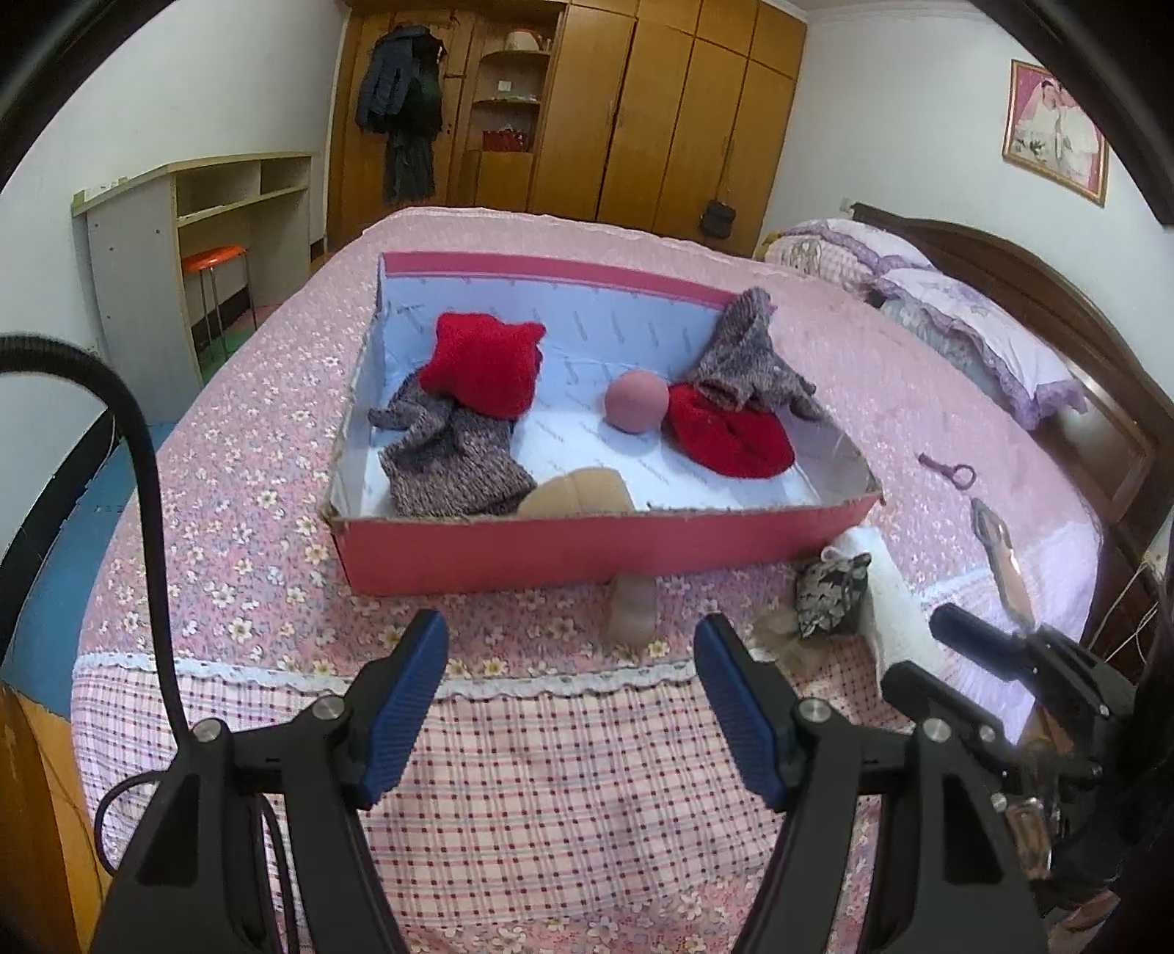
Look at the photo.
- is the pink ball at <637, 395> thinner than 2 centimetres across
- no
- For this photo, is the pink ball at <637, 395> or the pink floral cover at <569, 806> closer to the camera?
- the pink floral cover
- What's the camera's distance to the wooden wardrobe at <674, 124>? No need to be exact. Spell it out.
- one hundred ninety-four centimetres
